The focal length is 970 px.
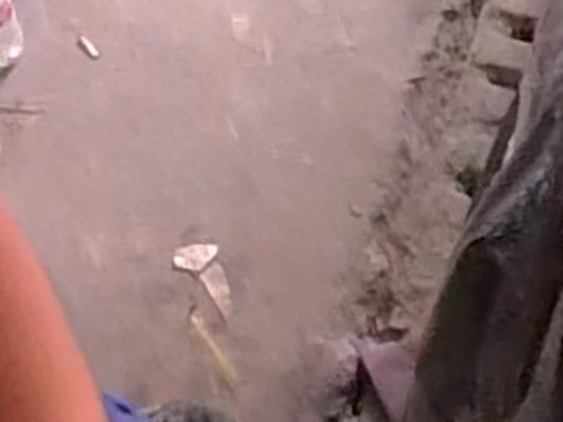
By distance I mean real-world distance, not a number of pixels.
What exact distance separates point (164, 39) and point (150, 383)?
0.62 m

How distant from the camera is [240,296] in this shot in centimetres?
146.2

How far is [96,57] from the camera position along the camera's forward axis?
162.2 cm

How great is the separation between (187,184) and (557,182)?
38.90 inches

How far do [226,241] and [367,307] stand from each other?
0.787 ft

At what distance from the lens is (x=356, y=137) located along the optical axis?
1.60 metres

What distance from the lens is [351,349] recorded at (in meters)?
1.45

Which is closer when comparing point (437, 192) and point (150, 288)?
point (150, 288)

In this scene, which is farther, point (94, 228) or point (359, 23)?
point (359, 23)

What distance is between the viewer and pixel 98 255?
1468 millimetres

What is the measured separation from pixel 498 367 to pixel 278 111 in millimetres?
1000

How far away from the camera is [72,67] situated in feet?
5.31

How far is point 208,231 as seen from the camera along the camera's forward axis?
1.50m

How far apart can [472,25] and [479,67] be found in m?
0.08

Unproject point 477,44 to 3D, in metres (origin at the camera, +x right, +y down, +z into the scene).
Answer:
(0.348, -0.295, 1.726)

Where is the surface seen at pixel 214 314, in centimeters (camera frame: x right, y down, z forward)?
(-9.9, 15.3, 143.3)

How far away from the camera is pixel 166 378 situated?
134.8cm

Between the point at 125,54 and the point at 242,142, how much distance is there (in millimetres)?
266

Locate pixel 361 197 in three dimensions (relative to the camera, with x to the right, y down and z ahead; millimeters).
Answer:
(127, -22, 1554)

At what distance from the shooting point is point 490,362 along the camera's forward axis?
62.9 cm
